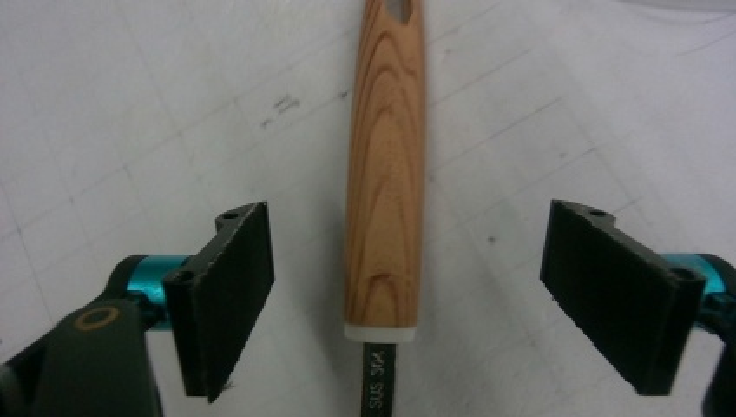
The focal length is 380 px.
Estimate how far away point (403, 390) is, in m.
0.111
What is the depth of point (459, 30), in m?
0.123
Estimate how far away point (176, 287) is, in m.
0.060
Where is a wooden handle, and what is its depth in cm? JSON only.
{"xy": [387, 145], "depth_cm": 10.5}
